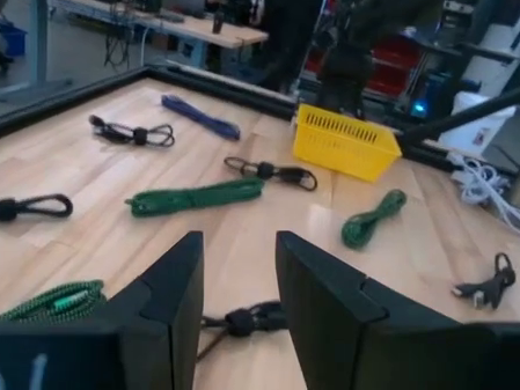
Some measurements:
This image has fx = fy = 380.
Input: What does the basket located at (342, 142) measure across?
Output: 0.142 m
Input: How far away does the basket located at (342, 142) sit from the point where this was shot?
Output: 0.534 m
